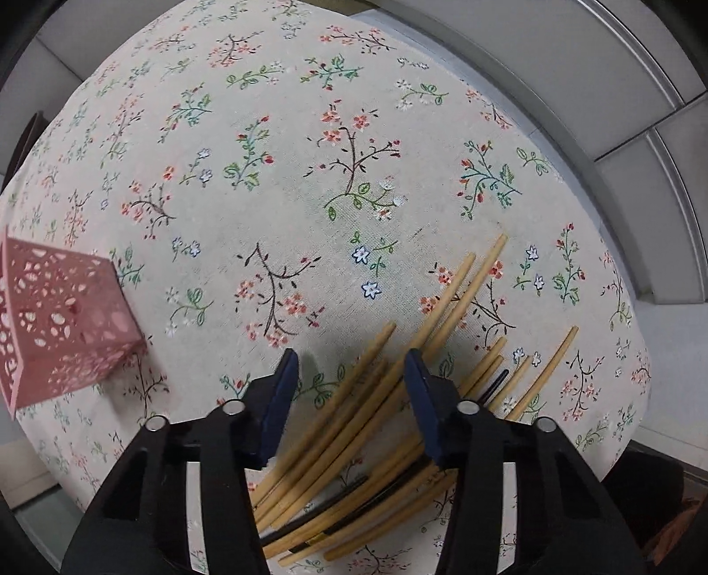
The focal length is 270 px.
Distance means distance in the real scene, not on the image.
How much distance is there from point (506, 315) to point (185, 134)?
23.5cm

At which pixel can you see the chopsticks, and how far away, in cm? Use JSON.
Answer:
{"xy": [354, 424], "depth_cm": 13.5}

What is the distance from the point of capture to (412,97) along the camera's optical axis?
14.2 cm

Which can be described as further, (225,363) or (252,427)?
(225,363)

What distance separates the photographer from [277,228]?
0.448 ft

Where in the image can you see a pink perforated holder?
(61,327)

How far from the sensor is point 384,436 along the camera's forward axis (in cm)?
13.5

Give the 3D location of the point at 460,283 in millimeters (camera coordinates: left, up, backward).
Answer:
(-56, 3, -136)

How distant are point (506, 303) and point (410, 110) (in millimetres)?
130

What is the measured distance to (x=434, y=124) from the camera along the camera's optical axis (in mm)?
141

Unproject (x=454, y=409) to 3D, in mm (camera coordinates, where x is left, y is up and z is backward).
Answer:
(-31, -37, -75)

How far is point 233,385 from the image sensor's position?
0.433 feet

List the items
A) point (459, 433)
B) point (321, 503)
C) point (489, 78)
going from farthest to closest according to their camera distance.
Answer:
point (489, 78) > point (321, 503) > point (459, 433)

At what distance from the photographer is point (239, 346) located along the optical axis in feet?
0.44

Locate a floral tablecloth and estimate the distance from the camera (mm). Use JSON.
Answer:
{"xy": [275, 146], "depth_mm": 139}

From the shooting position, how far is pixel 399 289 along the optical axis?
0.14m

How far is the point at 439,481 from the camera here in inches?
5.23

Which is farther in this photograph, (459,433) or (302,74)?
(302,74)

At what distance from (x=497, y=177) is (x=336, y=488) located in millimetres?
213

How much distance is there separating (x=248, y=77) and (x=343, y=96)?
0.246ft
